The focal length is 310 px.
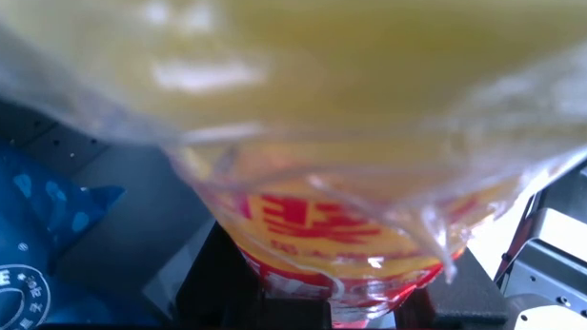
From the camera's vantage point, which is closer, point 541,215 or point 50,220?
point 50,220

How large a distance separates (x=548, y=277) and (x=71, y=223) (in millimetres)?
486

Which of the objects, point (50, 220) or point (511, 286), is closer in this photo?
point (50, 220)

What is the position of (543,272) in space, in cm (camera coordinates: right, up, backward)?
(28.5, -12.3, -34.5)

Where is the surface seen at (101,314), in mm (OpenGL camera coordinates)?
(-95, -74, -152)

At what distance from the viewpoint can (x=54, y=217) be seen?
243 mm

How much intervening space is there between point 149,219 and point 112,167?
7.9 centimetres

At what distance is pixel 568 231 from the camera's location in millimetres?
351

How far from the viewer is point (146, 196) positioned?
30.6cm

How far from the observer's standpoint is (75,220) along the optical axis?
260mm

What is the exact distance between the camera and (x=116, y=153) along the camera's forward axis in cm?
33.7

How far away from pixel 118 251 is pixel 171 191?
6.9 cm

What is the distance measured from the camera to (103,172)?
32.2 cm

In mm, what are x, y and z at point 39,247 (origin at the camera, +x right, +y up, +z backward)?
(-111, -36, -136)

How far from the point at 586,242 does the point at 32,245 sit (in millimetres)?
493

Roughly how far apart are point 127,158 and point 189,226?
11.4 centimetres

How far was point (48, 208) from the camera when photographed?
0.237 metres

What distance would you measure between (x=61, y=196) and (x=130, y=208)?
0.059 meters

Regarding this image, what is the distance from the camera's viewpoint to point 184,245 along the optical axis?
0.275m

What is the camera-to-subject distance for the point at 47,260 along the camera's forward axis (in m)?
0.136
